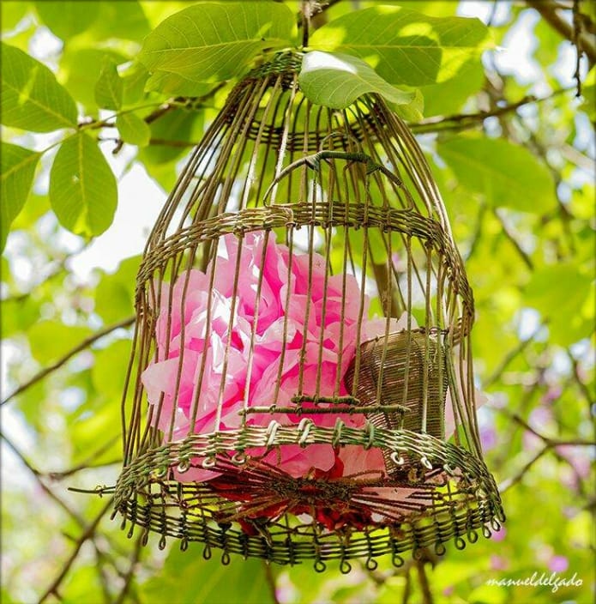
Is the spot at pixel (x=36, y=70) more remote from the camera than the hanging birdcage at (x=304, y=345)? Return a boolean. True
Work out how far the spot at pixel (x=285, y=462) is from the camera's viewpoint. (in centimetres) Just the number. 88.3
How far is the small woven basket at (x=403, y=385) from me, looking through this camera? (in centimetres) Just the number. 89.8
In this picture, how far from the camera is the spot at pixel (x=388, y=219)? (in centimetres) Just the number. 90.3
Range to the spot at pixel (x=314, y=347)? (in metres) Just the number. 0.902
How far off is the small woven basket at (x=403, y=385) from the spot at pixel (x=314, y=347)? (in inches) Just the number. 2.5
